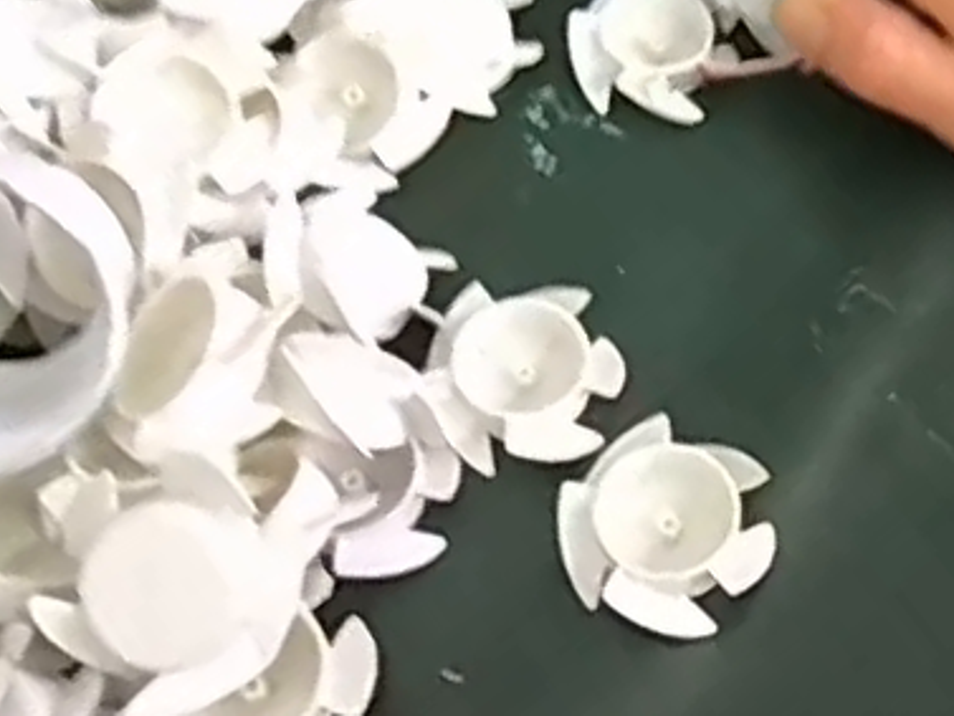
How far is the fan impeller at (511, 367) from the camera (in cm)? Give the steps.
Edge pixels: (422, 379), (626, 379)
Real size ≈ 4.3 cm
Apparent size = 626 - 422 = 204 px
Focal length ≈ 1410 px
Depth = focal length * real size / apparent size = 1410 * 4.3 / 204 = 29.7 cm
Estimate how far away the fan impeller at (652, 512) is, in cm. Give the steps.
Edge pixels: (665, 414), (665, 637)
Real size ≈ 4.4 cm
Apparent size = 637 - 414 = 223 px
Depth = focal length * real size / apparent size = 1410 * 4.4 / 223 = 27.8 cm
